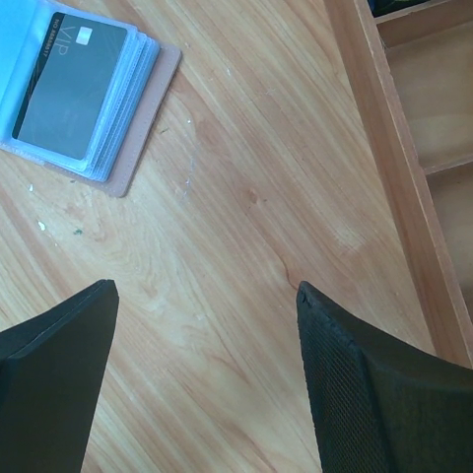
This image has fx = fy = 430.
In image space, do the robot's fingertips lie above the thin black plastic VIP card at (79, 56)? no
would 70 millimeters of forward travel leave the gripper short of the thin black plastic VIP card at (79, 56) yes
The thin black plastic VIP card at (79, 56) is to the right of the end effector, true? no
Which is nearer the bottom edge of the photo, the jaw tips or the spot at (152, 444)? the spot at (152, 444)
